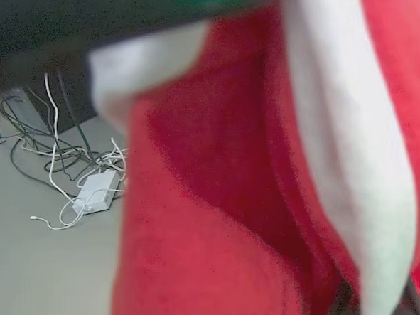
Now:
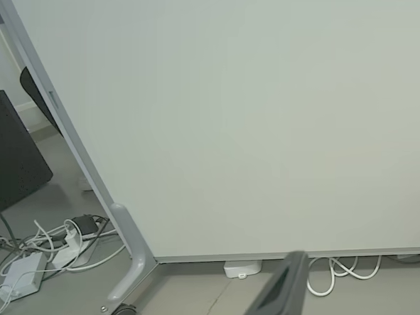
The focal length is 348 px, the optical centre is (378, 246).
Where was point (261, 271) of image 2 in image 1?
hidden
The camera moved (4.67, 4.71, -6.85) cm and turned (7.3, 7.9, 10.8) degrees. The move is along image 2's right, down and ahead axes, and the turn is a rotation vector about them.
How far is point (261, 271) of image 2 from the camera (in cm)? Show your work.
Match in image 1: hidden, so can't triangulate
Depth by eye ≈ 94.7 cm
